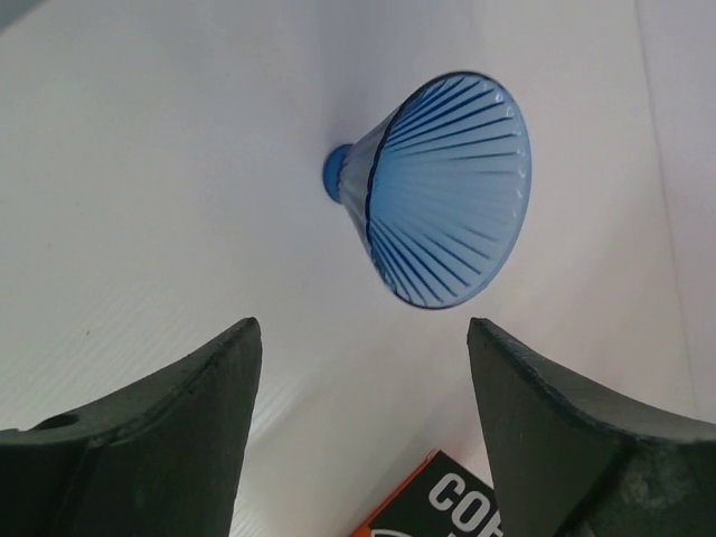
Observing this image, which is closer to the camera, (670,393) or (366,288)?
(366,288)

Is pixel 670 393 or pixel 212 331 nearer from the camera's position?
pixel 212 331

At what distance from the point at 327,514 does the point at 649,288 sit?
1.414 ft

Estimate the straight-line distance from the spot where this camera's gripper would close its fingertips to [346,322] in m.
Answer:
0.130

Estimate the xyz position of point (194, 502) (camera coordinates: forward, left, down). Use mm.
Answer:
(91, 31, 44)

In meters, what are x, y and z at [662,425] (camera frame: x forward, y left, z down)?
(0.065, -0.042, 0.022)

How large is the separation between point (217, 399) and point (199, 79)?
0.144m

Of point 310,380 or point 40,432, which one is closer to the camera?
point 40,432

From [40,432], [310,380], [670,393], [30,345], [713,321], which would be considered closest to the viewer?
[40,432]

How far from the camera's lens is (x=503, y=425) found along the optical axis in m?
0.109

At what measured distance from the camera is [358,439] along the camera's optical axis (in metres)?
0.311

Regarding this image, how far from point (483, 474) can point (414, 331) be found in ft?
0.620

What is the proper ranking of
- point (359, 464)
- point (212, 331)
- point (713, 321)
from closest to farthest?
point (212, 331), point (359, 464), point (713, 321)

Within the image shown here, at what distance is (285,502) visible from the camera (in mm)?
288

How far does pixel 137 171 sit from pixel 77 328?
6.7cm

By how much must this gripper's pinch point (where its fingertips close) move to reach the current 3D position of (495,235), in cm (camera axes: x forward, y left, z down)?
(6.8, -6.0, -3.3)

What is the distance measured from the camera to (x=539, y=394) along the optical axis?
3.40 inches

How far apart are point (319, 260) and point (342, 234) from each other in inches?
0.75

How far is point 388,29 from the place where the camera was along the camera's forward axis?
242 millimetres

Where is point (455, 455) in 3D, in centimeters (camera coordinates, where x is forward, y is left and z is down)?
(38.4, -7.9, 15.1)

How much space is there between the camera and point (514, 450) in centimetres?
10.2

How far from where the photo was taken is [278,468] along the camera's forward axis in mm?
277

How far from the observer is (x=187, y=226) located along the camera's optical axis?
21.0 centimetres

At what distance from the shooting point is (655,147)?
445mm

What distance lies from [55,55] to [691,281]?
63.8cm

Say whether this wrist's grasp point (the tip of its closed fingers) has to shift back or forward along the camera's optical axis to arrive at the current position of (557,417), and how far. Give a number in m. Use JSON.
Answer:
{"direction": "back", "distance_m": 0.072}

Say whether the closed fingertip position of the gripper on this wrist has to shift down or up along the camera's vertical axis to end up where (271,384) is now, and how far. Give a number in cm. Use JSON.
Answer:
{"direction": "down", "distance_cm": 4.4}
